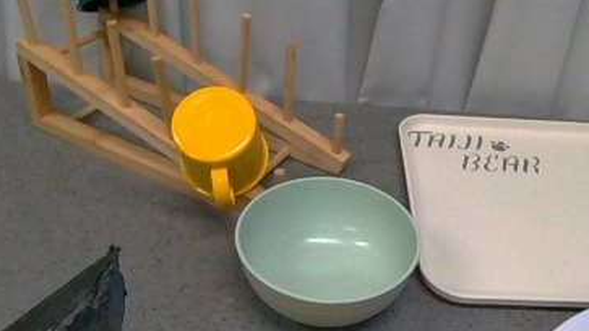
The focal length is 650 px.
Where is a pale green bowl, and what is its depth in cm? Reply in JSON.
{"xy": [326, 249], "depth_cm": 53.0}
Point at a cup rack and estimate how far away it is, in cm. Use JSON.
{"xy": [104, 91], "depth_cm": 59.6}
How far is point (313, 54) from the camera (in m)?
0.723
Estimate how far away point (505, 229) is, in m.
0.586
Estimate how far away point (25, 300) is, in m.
0.479
